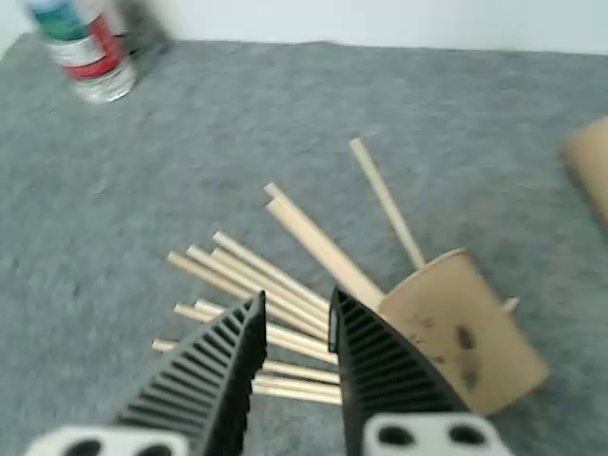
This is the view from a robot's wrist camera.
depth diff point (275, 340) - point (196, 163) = -8.4 centimetres
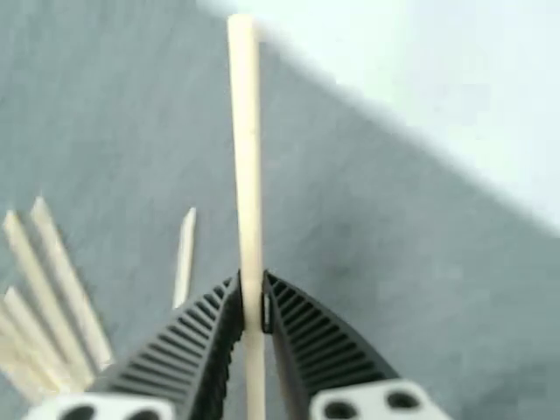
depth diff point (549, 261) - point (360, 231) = 6.4 centimetres
